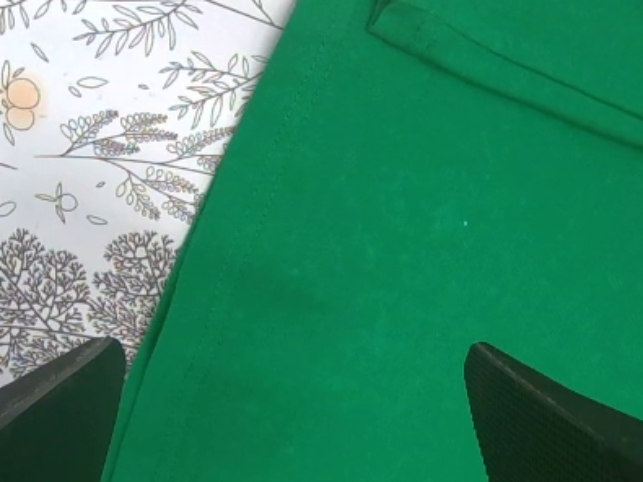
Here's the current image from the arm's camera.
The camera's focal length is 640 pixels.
How far back from the lens is the surface at column 284, row 277? (in inches)
8.7
How far does the surface at column 10, row 333 lie from the point of view of this shot? (in inches)
8.2
Let me know the depth of the surface at column 230, row 126. (in inches)
8.5
Roughly how far is the surface at column 284, row 277 from the surface at column 409, row 455 in the actual scene? (in inches)
3.3
